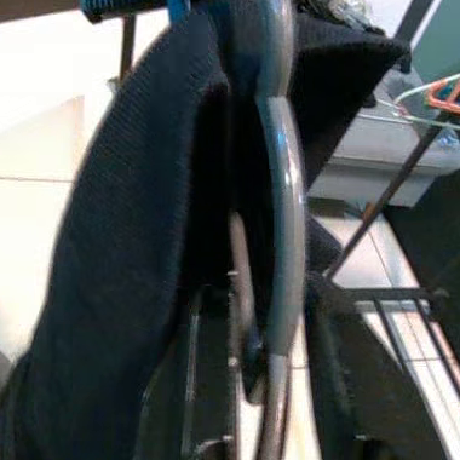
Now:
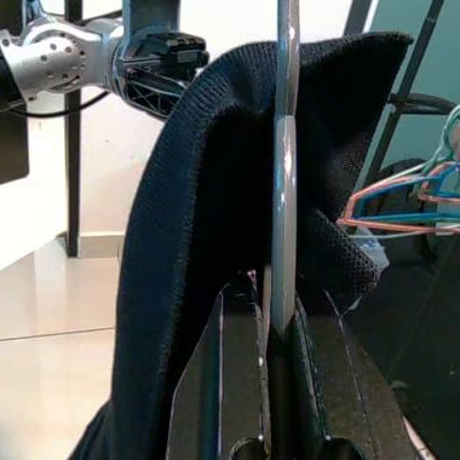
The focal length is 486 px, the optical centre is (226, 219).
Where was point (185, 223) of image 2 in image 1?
on the gripper
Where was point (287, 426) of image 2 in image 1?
on the gripper
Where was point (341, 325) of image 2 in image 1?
on the gripper
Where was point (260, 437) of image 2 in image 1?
on the gripper
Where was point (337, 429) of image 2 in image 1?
on the gripper
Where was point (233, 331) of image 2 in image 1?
on the gripper
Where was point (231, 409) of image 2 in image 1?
on the gripper
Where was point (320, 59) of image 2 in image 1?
on the gripper
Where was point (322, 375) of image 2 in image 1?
on the gripper
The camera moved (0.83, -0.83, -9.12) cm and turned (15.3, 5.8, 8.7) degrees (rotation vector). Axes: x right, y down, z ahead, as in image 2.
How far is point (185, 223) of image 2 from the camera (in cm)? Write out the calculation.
Match in image 1: it moves with the camera, so can't triangulate
Depth by eye ≈ 9.6 cm
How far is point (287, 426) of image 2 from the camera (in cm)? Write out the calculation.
Match in image 1: it moves with the camera, so can't triangulate
Depth by eye ≈ 7.4 cm
